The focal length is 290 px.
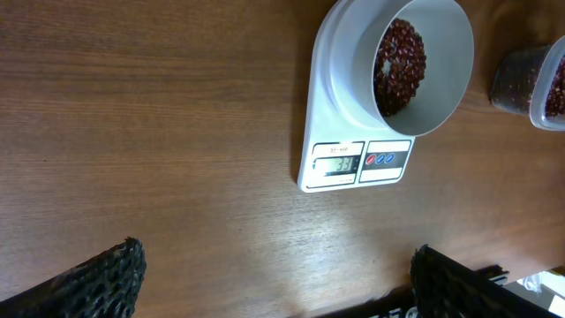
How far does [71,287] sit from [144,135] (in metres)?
0.208

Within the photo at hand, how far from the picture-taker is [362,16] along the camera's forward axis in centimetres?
25.3

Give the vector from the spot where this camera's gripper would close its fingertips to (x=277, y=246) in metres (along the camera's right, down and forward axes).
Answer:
(-0.006, 0.074, 0.256)

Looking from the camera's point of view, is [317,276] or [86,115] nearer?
[86,115]

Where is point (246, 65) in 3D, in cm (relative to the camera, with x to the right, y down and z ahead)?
(-3.4, -8.9, 27.2)

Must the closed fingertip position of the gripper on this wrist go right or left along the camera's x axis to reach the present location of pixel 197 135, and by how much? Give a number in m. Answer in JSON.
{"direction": "left", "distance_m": 0.081}

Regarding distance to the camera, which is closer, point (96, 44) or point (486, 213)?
point (96, 44)

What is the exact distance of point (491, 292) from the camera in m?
0.066

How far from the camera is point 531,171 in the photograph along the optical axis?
1.774 feet

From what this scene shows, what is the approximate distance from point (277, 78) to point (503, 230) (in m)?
0.569

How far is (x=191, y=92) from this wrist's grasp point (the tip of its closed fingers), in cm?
20.7

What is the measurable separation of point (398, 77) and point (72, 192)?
0.321 meters

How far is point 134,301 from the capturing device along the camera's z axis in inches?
3.80

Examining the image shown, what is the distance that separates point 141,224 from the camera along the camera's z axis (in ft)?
0.911

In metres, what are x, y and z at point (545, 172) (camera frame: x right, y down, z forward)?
(0.519, 0.027, 0.562)

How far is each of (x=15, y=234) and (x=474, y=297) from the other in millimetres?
320

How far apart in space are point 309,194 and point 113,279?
276 millimetres

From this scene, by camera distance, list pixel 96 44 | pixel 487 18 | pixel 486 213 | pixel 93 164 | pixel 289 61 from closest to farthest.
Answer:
pixel 96 44 < pixel 93 164 < pixel 289 61 < pixel 487 18 < pixel 486 213

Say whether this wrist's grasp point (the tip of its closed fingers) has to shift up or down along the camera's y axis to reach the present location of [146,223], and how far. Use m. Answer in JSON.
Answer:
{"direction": "down", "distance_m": 0.030}

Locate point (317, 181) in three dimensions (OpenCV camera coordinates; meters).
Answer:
(0.039, 0.025, 0.326)

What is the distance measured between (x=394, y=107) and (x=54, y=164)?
0.316m

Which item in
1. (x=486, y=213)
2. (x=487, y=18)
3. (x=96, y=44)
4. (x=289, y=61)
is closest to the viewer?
(x=96, y=44)

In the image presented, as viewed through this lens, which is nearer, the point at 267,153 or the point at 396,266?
the point at 267,153

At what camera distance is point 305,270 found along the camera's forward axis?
1.254ft

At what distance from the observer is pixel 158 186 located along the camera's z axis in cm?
27.3

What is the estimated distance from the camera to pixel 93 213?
0.257 metres

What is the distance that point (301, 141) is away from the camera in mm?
321
